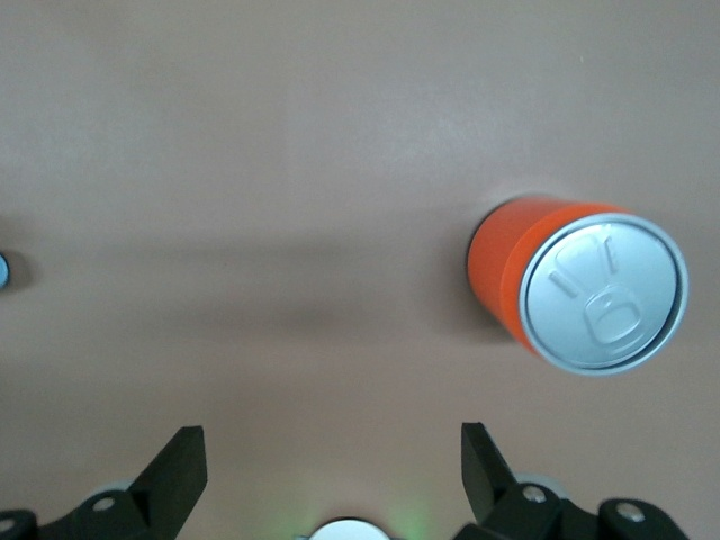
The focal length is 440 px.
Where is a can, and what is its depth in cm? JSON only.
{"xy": [586, 281], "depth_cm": 42.9}
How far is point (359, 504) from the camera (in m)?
0.71
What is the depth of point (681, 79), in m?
0.57
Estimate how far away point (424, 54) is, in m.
0.57
